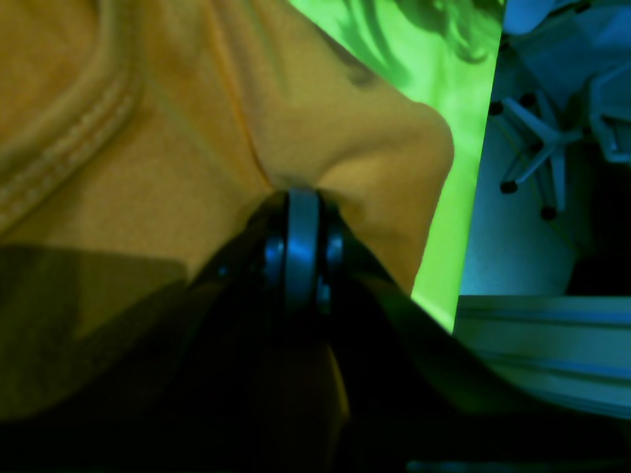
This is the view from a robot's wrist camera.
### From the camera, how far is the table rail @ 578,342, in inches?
8.3 in.

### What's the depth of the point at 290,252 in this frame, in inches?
3.9 in.

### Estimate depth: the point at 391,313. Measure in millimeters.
73 mm.

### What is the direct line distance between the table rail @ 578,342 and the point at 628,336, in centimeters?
2.3 cm.

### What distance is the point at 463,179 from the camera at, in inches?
7.2 in.

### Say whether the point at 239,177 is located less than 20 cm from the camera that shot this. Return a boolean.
True

